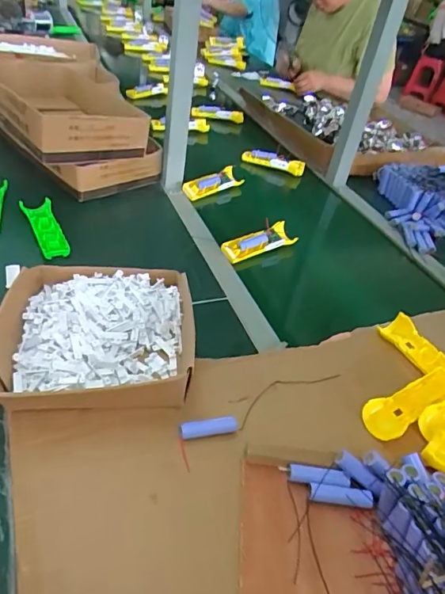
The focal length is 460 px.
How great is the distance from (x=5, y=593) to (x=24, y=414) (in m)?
0.180

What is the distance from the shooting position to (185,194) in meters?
1.013

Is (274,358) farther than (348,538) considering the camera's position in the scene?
Yes

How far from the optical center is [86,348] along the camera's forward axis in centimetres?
57.0

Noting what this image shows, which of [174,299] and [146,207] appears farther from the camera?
[146,207]

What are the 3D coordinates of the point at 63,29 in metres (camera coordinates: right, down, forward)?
(-0.656, -1.105, 1.887)

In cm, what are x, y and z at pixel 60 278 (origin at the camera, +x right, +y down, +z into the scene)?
(-22.8, -2.6, 64.3)

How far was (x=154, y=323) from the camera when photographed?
629 millimetres

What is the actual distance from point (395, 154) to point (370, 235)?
35.56 inches

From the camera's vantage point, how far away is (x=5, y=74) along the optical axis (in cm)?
108.4

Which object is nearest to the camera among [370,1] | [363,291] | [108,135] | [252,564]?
[252,564]

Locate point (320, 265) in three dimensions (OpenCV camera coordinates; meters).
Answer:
(0.498, -0.159, 2.325)

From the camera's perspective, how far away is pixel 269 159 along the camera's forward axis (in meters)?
1.203

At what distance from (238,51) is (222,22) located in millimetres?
594

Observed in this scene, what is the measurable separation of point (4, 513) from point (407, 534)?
383 millimetres

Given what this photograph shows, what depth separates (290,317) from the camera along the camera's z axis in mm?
1709

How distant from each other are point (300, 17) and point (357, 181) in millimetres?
1502

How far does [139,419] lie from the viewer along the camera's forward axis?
0.535 metres

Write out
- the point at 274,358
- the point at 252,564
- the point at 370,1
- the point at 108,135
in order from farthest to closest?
the point at 370,1
the point at 108,135
the point at 274,358
the point at 252,564

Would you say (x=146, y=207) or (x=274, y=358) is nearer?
(x=274, y=358)

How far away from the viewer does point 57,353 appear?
557 millimetres

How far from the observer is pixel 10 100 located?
2.719 feet

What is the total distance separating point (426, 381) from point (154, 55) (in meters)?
1.719
